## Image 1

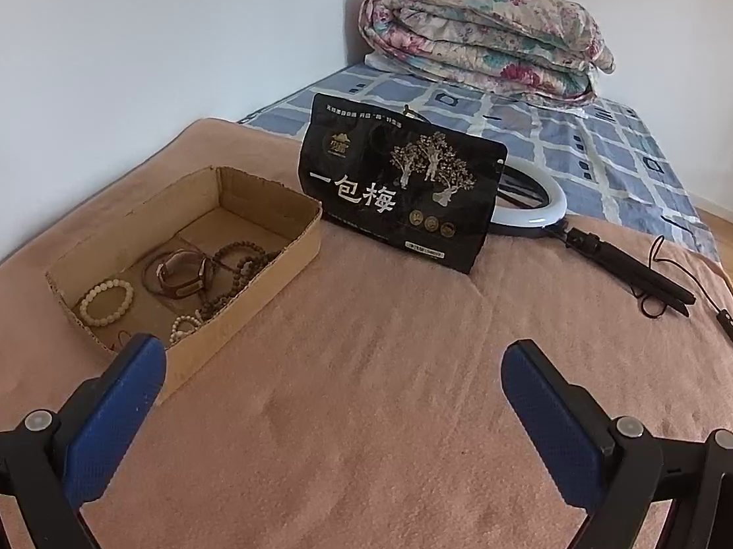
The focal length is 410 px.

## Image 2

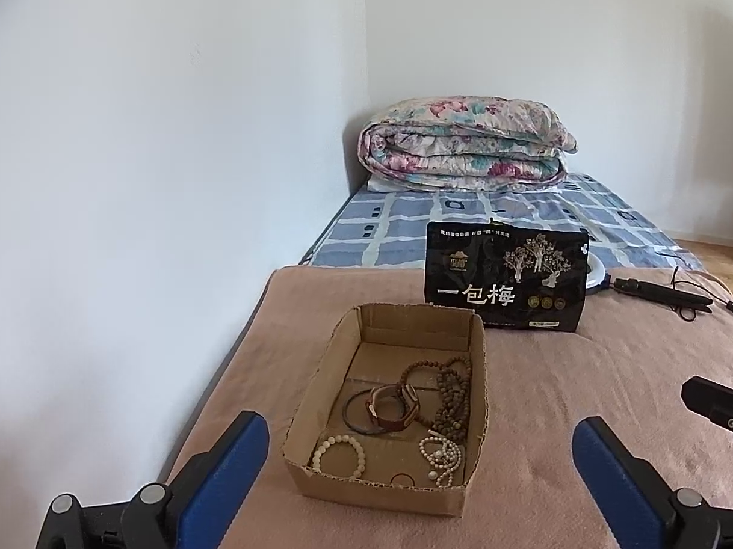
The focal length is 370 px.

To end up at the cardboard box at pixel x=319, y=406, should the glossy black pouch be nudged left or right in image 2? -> Left
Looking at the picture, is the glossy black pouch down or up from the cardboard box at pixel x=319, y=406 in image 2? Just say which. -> Up
